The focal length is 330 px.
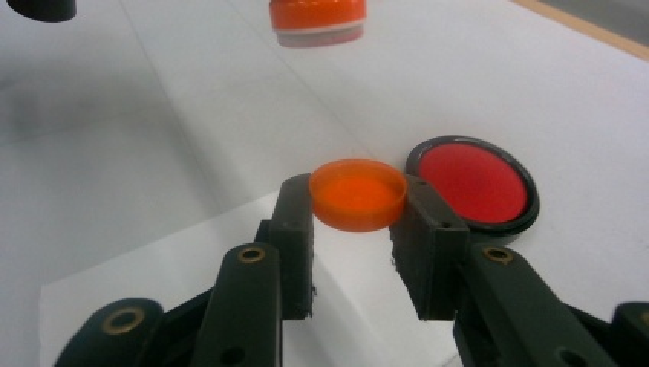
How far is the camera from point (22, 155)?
17.9 cm

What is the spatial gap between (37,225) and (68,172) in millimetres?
33

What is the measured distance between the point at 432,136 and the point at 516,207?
69mm

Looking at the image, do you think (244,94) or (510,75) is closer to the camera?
(244,94)

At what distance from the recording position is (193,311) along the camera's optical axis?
0.210 feet

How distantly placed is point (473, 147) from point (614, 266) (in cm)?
8.6

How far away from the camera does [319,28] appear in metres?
0.08

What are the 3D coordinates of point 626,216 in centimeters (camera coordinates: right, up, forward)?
(16.4, -1.8, 17.9)

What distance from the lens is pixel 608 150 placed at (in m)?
0.21

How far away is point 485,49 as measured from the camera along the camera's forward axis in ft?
0.96

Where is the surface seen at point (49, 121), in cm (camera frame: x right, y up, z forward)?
(-16.4, 3.7, 19.7)

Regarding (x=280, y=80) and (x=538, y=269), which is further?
(x=280, y=80)

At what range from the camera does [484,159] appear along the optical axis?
0.18 m

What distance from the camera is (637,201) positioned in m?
0.19

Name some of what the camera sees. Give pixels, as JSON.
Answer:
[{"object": "shallow orange cap", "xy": [357, 193]}]

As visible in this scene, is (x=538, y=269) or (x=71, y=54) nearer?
(x=538, y=269)

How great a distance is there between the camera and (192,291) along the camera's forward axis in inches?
5.40
